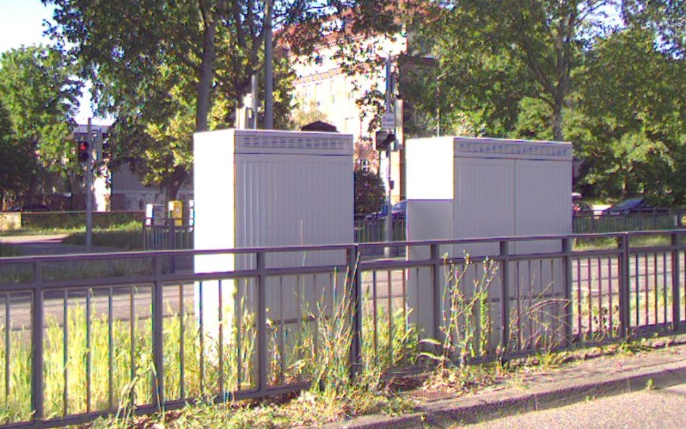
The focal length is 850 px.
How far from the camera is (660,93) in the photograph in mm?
54328

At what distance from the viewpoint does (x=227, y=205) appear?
5.32 meters

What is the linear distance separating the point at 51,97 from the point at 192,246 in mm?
68142

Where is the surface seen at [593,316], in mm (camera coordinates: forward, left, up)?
(7862, -2141, -848)

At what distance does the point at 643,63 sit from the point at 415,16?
15.5 m

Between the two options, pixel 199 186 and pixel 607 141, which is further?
pixel 607 141

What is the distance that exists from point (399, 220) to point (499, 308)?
997 mm

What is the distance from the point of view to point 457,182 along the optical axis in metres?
6.64

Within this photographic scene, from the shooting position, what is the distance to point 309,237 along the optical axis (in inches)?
226

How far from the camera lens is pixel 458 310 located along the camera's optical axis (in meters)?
6.64

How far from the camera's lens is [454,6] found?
41.6 metres

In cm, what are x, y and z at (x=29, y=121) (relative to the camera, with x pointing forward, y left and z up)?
(6960, 2700, 763)

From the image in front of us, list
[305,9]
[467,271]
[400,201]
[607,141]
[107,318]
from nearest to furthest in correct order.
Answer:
[467,271] → [400,201] → [107,318] → [305,9] → [607,141]

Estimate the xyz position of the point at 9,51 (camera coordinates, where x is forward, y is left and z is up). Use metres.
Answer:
(65.08, 27.02, 12.69)

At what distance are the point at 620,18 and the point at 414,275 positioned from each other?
3921 centimetres

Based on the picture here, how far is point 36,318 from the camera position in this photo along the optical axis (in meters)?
8.72

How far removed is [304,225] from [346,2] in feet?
83.5

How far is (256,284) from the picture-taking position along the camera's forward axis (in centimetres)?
546

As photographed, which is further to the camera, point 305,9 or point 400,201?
point 305,9

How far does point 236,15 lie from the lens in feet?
100

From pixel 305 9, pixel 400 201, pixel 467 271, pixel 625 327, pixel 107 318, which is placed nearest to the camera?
pixel 467 271

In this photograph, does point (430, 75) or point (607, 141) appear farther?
point (607, 141)

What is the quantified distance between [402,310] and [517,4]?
110 ft
